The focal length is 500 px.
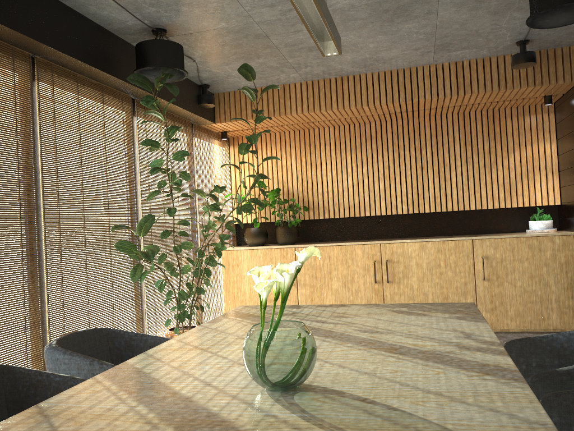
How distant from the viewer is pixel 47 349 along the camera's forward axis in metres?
2.96

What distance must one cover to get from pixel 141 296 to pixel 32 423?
3.75 meters

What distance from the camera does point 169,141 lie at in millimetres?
4931

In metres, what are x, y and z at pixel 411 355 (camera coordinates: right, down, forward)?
(0.58, 0.65, 2.30)

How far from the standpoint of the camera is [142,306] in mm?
5457

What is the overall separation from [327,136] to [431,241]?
2.31 metres

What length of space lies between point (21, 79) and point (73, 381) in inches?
101

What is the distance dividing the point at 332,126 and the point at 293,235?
1.82 meters

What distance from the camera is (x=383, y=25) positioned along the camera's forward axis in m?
4.95

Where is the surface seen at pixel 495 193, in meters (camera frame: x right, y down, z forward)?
(3.00, -0.32, 7.16)

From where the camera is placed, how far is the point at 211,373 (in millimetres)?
2196

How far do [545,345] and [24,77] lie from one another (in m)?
4.14

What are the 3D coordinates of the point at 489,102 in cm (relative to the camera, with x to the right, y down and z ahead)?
(275, -154, 676)

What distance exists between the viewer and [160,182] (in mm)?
5409

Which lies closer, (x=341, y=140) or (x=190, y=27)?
(x=190, y=27)

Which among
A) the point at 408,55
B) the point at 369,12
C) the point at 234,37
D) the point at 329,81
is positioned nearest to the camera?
the point at 369,12

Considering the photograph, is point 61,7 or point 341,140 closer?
point 61,7

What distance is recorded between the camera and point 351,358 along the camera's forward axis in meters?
2.30

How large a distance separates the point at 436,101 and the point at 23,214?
497 cm

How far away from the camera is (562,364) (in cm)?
274

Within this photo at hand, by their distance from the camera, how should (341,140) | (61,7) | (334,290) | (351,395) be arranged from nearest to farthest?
1. (351,395)
2. (61,7)
3. (334,290)
4. (341,140)

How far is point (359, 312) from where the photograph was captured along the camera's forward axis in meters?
3.46

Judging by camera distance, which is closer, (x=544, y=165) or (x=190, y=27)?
(x=190, y=27)
